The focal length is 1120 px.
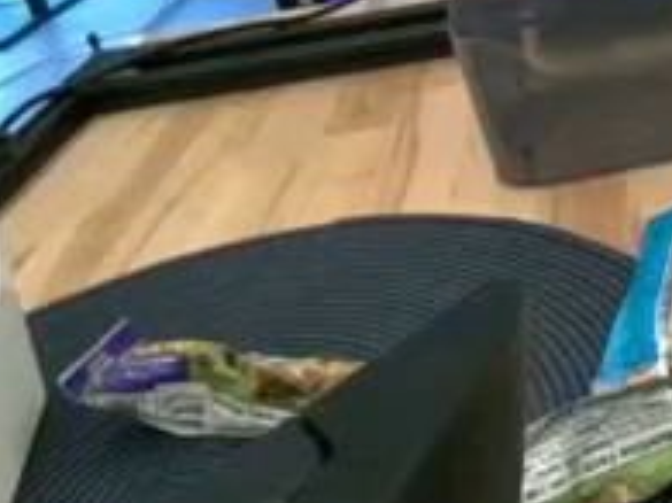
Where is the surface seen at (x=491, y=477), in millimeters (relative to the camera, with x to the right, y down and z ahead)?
(12, 18, 89)

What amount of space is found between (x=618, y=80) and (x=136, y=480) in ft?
0.889

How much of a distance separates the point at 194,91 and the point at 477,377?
2.453 ft

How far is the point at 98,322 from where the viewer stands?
0.535m

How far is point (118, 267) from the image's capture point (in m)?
0.586

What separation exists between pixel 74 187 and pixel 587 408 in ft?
1.456

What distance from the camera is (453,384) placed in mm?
82

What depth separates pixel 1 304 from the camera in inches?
17.64

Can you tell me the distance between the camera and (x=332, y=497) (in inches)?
2.67

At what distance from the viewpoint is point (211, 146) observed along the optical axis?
71.5 cm

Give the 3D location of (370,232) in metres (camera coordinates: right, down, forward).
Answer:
(0.018, -0.009, 0.541)

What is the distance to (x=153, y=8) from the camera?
4113 millimetres

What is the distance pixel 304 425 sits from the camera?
7.8 cm

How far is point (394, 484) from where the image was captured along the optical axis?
0.068 meters

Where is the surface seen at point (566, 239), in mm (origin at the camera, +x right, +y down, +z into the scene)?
(101, -5, 485)

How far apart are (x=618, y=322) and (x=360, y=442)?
13.01 inches

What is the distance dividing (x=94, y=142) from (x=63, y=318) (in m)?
0.254

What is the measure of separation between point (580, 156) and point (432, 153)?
0.104 m
